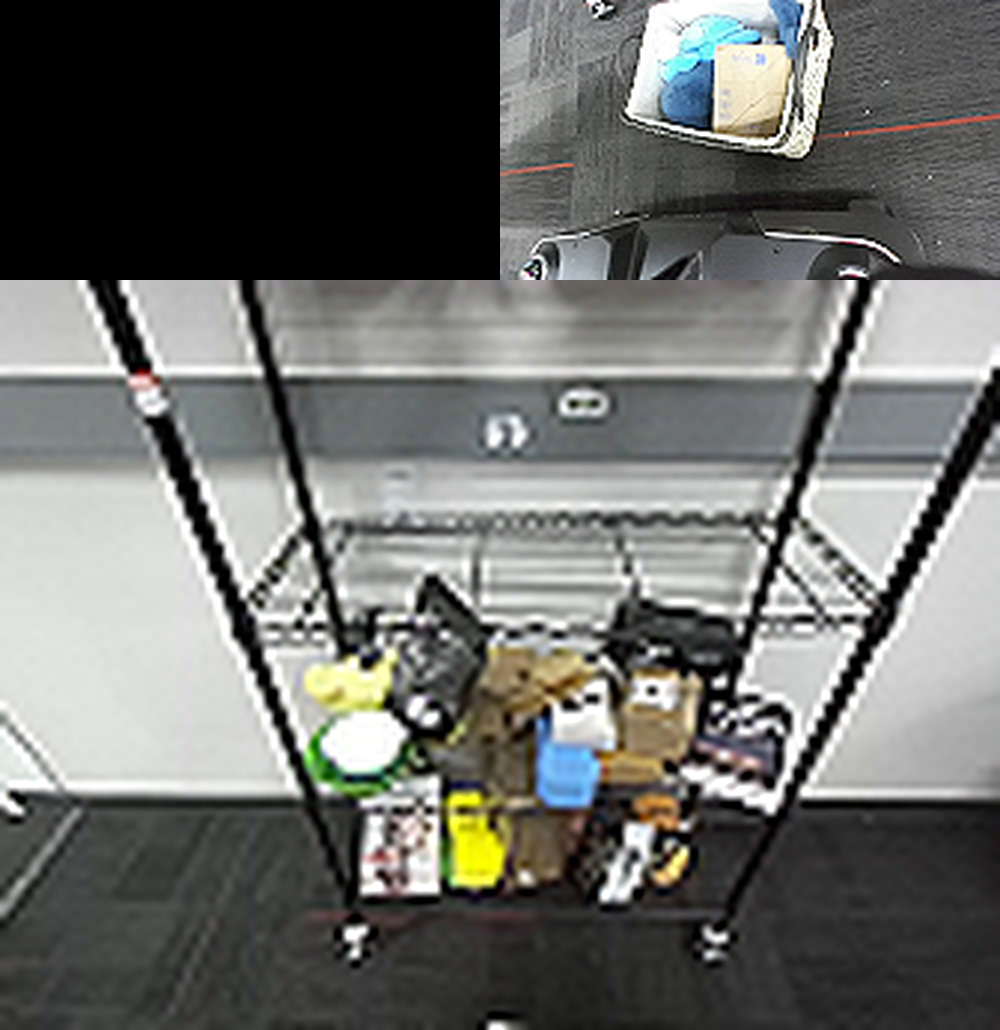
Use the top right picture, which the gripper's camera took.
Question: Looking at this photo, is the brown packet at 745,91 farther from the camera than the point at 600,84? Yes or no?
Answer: No

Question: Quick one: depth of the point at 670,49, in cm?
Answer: 58.6

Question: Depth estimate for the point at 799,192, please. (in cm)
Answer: 56.6

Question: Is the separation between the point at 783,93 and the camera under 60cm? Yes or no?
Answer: Yes

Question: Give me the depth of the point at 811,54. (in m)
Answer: 0.455

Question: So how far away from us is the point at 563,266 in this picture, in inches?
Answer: 18.0

